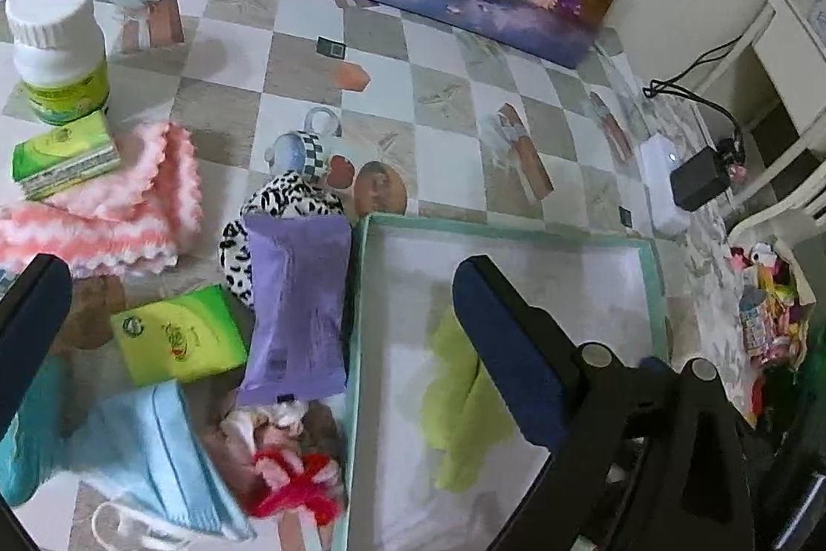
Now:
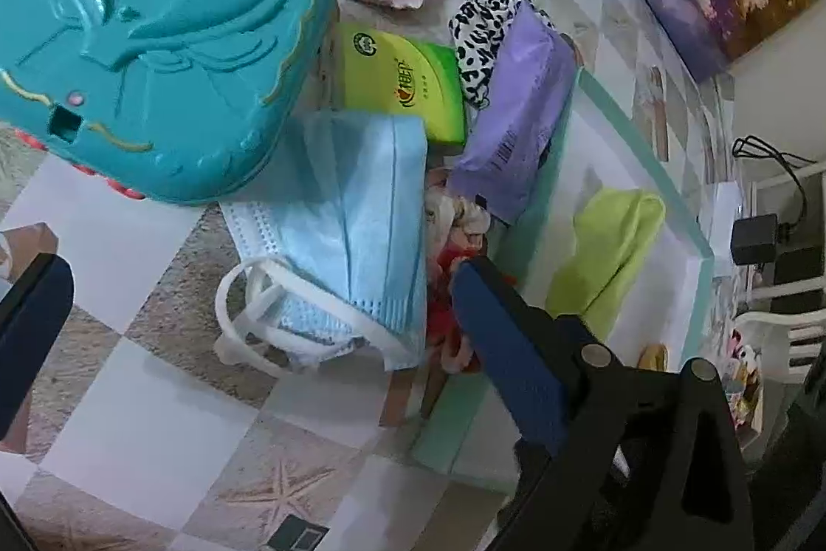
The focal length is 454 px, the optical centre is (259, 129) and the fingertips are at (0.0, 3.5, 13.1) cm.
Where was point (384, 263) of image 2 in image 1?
[180, 495]
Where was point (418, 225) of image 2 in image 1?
[199, 461]
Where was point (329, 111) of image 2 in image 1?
[119, 394]
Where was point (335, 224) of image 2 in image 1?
[140, 474]
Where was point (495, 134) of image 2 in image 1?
[262, 354]
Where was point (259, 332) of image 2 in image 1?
[134, 544]
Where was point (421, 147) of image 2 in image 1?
[177, 410]
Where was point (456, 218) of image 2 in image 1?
[259, 426]
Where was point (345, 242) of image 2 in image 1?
[152, 484]
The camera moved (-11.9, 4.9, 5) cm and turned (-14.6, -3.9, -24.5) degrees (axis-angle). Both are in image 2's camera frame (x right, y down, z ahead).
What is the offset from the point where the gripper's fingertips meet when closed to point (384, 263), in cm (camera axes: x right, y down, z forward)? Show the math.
Match in image 1: (180, 495)
Lens distortion: too large to triangulate
Depth by eye ~ 13.8 cm
Right of the camera ~ 4.0 cm
Down from the camera ~ 4.3 cm
Offset = (right, down, depth) - fingertips = (4.0, 4.3, 13.8) - (0.0, 3.5, 13.1) = (4.0, 0.8, 0.7) cm
Between the fingers? maybe
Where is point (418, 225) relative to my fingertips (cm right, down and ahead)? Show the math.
Match in image 1: (199, 461)
Lens distortion: too large to triangulate
Depth by eye ~ 14.5 cm
Right of the camera ~ 5.4 cm
Down from the camera ~ 3.2 cm
Offset = (right, down, depth) - fingertips = (5.4, 3.2, 14.5) - (0.0, 3.5, 13.1) = (5.4, -0.3, 1.4) cm
Between the fingers? no
